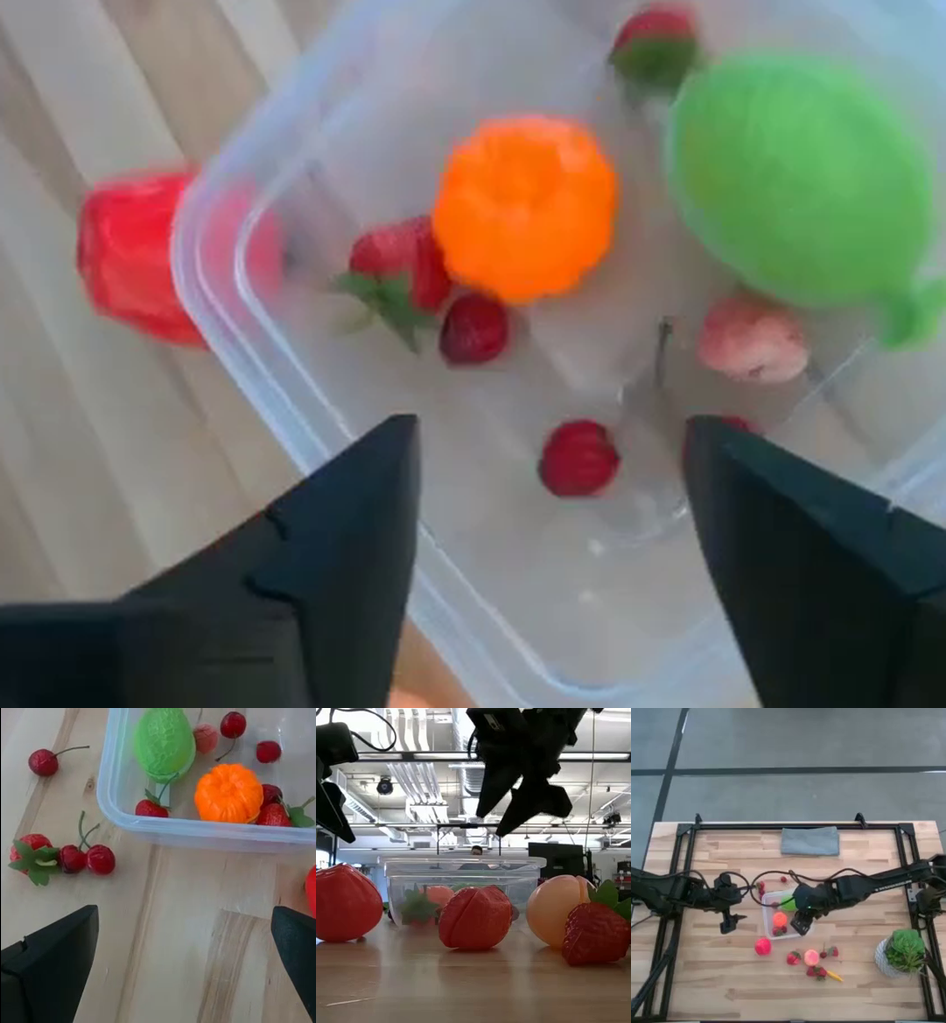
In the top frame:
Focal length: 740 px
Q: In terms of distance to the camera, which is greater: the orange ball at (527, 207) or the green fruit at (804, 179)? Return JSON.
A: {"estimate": "orange ball"}
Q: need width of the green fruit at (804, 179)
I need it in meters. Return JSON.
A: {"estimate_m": 0.067}
